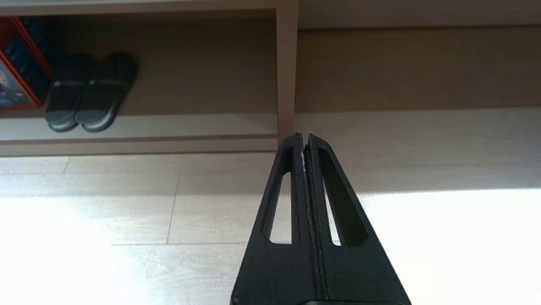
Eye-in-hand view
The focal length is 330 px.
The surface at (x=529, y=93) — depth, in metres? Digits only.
0.969
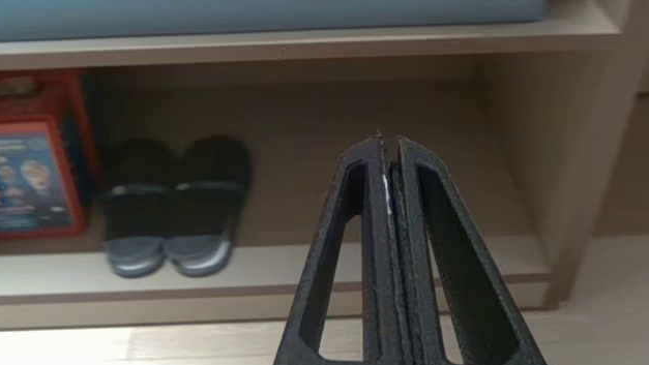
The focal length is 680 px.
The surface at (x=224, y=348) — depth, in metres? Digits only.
0.904
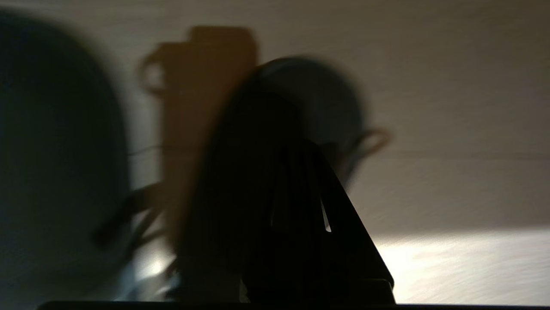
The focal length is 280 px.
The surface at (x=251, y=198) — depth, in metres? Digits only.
0.192
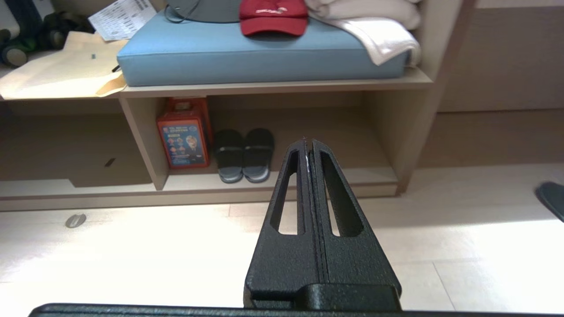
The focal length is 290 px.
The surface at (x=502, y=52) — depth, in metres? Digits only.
1.220
